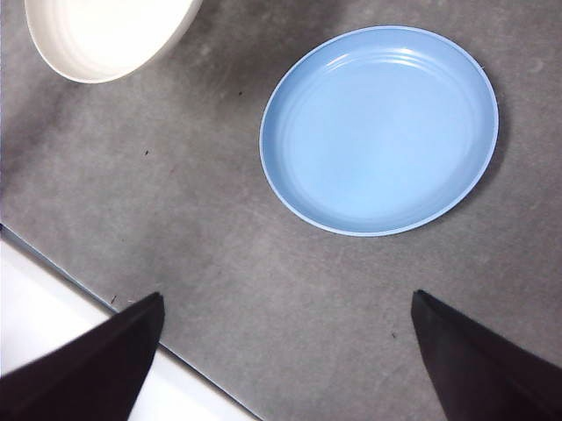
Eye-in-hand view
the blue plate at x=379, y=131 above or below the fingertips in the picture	Above.
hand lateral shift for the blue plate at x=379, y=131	82 mm right.
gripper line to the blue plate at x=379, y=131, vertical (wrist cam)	9 mm up.
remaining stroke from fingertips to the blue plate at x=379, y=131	255 mm.
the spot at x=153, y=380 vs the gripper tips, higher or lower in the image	Lower.
